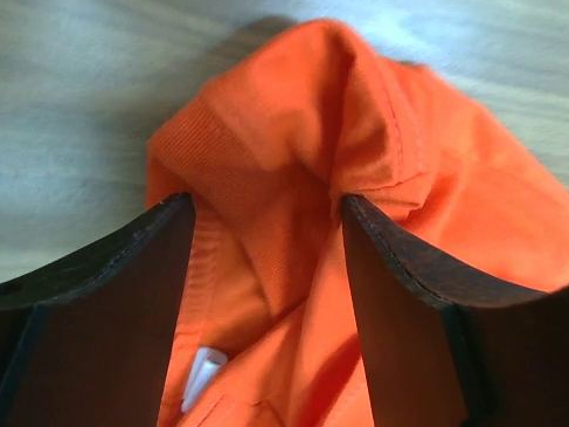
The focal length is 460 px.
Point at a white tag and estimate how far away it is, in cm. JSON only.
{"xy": [200, 374], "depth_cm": 17.1}
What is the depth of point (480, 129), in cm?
17.3
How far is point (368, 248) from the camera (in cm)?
10.5
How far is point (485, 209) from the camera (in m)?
0.17
